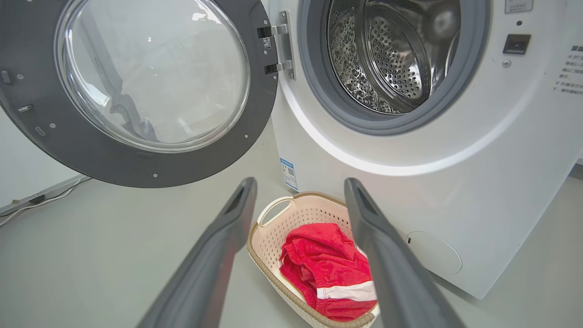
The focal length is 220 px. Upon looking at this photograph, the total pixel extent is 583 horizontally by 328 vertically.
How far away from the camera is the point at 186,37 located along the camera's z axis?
0.347 meters

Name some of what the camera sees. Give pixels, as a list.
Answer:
- grey rubber ring (387, 122)

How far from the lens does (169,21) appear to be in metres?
0.329

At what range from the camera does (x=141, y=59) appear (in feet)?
1.083
